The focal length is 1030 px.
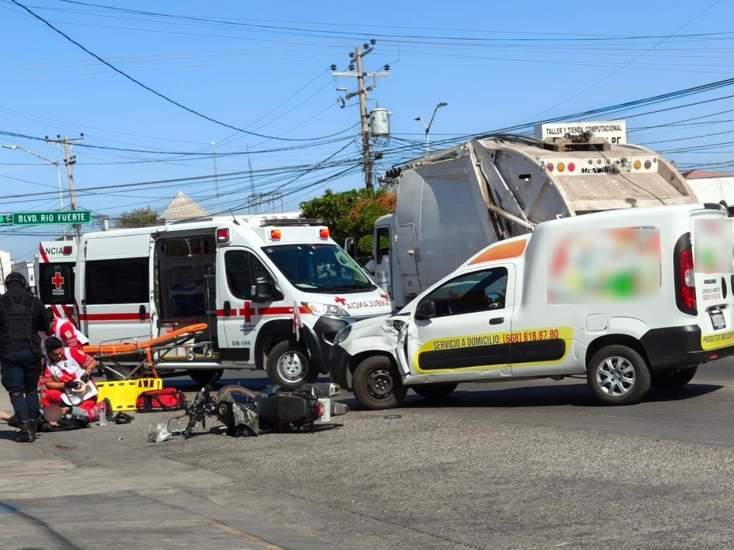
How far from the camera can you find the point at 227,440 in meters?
11.5

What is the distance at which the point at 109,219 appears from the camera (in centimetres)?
2788

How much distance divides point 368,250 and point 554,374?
93.6 feet

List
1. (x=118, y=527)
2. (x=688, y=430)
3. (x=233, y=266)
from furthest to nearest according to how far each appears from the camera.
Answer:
(x=233, y=266), (x=688, y=430), (x=118, y=527)

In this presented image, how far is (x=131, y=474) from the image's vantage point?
9.72 metres

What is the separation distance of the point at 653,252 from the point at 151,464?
19.3 feet

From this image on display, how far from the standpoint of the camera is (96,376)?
65.0 feet

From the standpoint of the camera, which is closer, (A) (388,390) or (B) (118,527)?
(B) (118,527)

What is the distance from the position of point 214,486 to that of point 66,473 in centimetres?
182

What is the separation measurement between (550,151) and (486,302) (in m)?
5.30

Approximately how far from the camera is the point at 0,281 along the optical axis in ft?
157

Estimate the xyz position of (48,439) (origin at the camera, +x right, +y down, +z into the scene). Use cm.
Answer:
(-391, 202, 1256)

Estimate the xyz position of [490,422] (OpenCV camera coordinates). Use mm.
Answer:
(1365, 1627, 11403)

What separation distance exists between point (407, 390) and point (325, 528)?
7.52m

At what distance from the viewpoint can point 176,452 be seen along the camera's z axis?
36.0 feet

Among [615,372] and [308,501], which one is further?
[615,372]

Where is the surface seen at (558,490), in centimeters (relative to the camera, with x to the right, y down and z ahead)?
(143, 161, 775)

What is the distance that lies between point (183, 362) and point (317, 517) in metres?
10.1

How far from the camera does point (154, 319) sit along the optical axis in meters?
18.0

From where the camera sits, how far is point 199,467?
996cm

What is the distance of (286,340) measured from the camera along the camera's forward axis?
16089mm

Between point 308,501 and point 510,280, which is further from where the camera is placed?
point 510,280

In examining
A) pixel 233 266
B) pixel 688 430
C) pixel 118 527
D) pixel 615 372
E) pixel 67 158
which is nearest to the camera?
pixel 118 527
